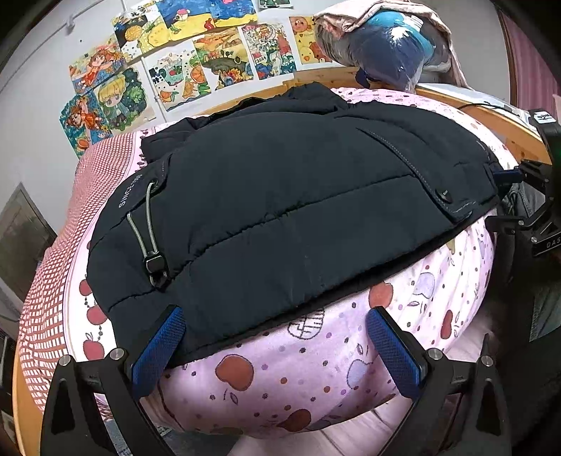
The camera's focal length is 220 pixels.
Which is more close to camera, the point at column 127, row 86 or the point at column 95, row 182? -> The point at column 95, row 182 is nearer.
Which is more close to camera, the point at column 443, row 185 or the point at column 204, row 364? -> The point at column 204, row 364 is nearer.
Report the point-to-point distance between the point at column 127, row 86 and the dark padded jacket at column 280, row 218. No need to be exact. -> It's about 1202 millimeters.
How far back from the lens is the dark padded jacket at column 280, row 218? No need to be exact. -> 101 millimeters or so.
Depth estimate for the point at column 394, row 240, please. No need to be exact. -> It's roughly 93 millimeters from the lens.
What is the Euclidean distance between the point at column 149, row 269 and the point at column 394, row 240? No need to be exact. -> I'd say 118 millimeters.
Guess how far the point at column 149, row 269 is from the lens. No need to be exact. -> Maybe 90 millimeters.
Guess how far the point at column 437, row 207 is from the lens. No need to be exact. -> Looks like 100 millimeters.
